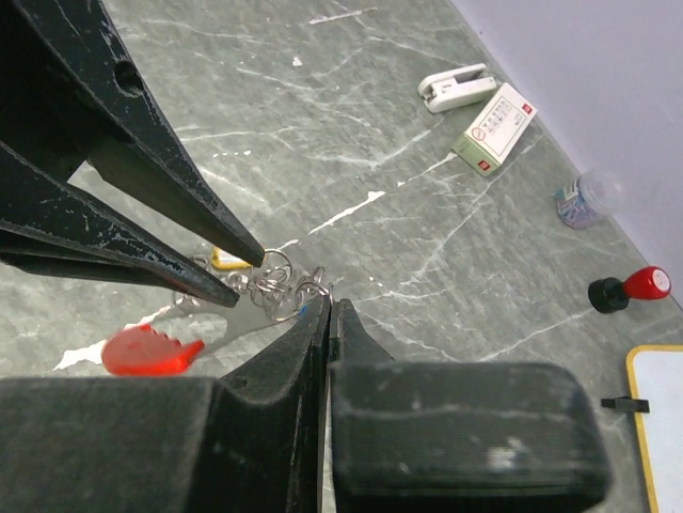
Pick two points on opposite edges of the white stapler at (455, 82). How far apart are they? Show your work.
Real size ≈ 4.4 cm
Edge pixels: (452, 69), (462, 105)
Size in the image = √((462 - 452)² + (105 - 69)²) = 37 px
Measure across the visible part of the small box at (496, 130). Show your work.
Real size ≈ 5.4 cm
Edge pixels: (478, 116), (514, 145)
Size in the image = √((514 - 478)² + (145 - 116)²) = 46 px
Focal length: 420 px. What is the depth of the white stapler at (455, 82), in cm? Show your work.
Distance = focal length · real size / size in the image = 420 · 4.4 / 37 = 49.9 cm
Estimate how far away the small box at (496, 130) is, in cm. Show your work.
Distance = focal length · real size / size in the image = 420 · 5.4 / 46 = 49.3 cm
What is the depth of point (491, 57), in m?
0.593
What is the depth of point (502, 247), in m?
0.478
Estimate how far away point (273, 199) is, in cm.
40.7
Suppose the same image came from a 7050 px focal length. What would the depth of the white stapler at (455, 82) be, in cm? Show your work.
Distance = focal length · real size / size in the image = 7050 · 4.4 / 37 = 838.4 cm
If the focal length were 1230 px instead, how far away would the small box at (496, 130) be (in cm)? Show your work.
Distance = focal length · real size / size in the image = 1230 · 5.4 / 46 = 144.4 cm
